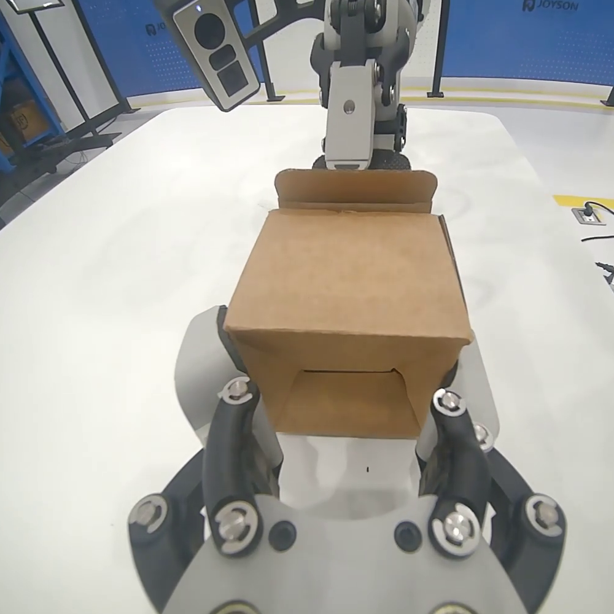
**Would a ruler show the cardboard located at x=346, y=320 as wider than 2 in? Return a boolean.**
True

